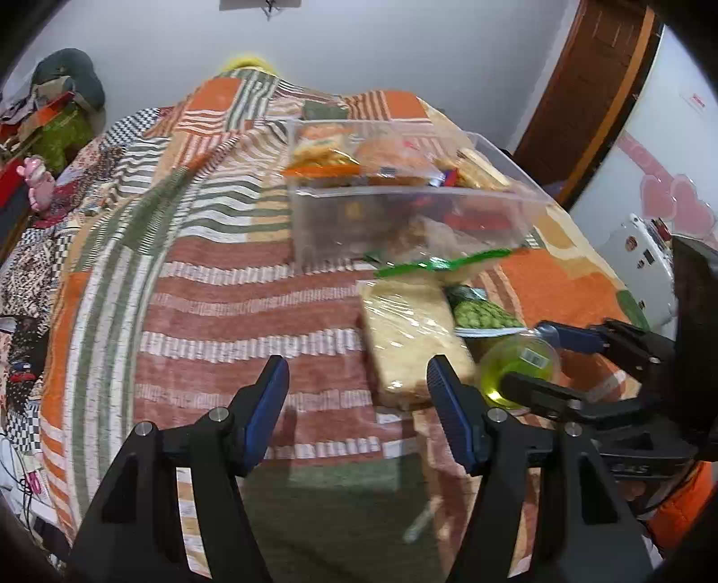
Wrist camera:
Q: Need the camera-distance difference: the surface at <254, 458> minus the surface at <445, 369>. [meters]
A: -0.035 m
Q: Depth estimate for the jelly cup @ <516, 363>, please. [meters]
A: 0.140 m
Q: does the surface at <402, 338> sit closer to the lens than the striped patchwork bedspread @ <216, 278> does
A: yes
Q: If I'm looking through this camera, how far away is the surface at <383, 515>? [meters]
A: 0.117 m
